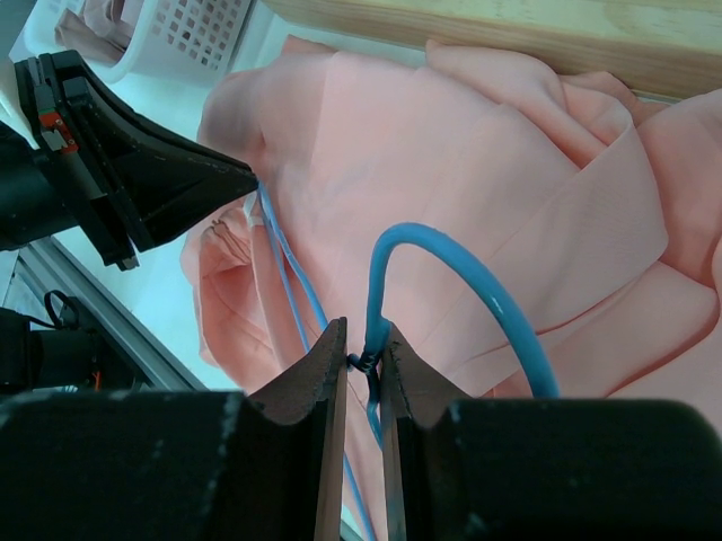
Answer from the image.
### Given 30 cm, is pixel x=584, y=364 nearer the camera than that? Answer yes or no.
Yes.

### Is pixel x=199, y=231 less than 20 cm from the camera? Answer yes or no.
No.

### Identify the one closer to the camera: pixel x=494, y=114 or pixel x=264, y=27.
Pixel x=494, y=114.

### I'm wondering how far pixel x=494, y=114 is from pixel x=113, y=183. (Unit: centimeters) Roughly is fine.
20 cm.

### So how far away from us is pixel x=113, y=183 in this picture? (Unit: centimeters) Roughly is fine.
23 cm.

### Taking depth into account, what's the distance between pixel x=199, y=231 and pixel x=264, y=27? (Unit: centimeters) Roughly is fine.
16 cm.

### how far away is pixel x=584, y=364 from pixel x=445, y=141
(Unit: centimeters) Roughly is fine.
12 cm.

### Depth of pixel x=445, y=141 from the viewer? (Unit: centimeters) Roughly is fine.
22 cm.

